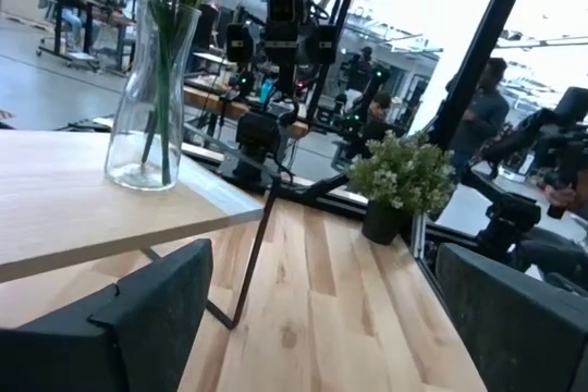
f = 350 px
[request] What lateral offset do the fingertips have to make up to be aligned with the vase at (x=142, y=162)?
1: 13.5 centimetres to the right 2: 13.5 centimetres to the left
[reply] 2
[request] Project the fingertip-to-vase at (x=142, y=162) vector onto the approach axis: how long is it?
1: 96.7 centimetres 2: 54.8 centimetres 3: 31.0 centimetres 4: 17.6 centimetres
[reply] 4
